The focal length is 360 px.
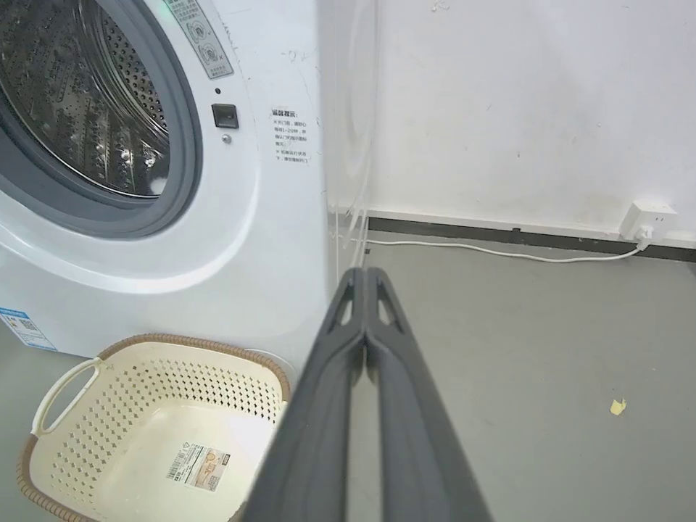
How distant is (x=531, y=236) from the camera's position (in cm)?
91.1

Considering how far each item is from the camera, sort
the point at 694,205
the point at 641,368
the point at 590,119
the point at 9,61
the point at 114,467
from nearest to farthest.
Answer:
the point at 9,61 → the point at 114,467 → the point at 641,368 → the point at 590,119 → the point at 694,205

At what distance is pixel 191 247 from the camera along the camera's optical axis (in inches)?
17.70

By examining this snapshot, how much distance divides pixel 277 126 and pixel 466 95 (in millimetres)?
583

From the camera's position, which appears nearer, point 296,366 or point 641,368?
point 296,366

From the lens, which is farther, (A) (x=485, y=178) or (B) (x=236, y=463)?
(A) (x=485, y=178)

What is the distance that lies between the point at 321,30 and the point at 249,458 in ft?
1.86

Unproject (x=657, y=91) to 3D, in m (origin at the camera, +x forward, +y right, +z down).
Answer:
(0.681, 0.628, -0.344)

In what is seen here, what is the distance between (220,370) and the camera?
1.806 feet

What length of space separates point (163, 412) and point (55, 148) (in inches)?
17.50

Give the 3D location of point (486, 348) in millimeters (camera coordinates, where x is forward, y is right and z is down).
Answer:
(706, 275, 174)

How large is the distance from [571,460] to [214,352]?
57.7 cm

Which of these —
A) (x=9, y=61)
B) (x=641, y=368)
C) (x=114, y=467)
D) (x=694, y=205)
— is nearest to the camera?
(x=9, y=61)

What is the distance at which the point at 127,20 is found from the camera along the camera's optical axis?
0.956ft

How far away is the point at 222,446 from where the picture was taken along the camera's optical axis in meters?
0.56

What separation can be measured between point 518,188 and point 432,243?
0.25 metres

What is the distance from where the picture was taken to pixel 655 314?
30.08 inches

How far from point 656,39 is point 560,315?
1.870 feet

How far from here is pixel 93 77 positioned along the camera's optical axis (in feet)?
1.78

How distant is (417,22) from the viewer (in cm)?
67.8

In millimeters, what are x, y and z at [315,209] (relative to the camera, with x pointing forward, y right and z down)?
(358, -33, -52)

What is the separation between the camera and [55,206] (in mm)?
459

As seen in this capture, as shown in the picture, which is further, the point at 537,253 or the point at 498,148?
the point at 537,253
